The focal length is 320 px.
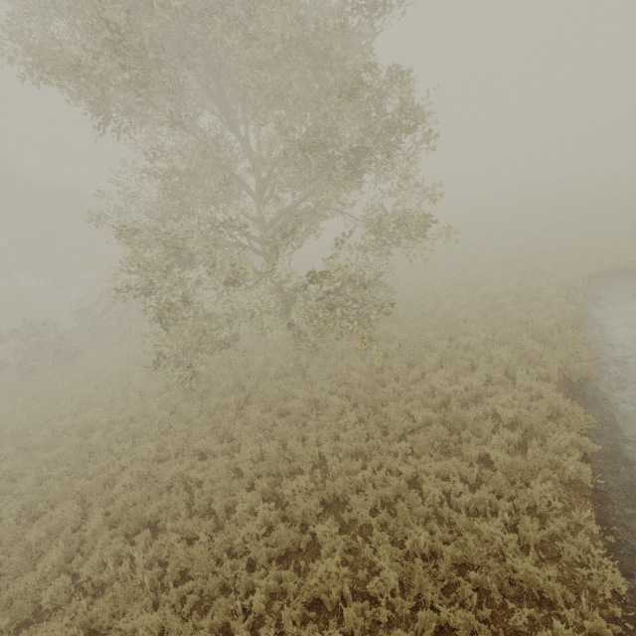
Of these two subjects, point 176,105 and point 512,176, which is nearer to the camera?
point 176,105

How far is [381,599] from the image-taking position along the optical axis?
16.2ft

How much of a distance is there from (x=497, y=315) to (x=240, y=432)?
10553 mm

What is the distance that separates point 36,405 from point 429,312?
18.5 metres

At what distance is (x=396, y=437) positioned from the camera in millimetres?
7996

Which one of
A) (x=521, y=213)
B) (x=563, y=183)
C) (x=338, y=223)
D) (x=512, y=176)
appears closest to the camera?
(x=521, y=213)

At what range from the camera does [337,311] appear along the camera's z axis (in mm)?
8953

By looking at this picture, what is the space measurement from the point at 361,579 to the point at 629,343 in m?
11.0

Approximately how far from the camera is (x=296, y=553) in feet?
20.8

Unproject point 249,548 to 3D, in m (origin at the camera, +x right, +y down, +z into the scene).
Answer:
(-1.35, 4.56, 6.31)

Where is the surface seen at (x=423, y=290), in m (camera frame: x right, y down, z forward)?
(5.54, -1.43, 16.64)

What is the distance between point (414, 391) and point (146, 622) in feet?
26.3

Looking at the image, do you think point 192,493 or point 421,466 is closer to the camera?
point 421,466

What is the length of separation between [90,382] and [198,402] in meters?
8.06

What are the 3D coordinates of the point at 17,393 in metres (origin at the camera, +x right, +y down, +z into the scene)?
(-15.10, 3.77, 15.98)

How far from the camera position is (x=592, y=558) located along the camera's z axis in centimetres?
493

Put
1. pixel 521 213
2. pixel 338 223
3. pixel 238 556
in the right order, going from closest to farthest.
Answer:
1. pixel 238 556
2. pixel 521 213
3. pixel 338 223

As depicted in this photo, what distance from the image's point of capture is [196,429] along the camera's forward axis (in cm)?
958

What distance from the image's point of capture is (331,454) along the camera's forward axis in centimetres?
845

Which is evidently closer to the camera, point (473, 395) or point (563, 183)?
point (473, 395)

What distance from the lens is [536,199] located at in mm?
34000

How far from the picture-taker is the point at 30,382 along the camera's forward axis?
17.5m

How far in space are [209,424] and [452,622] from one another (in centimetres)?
748
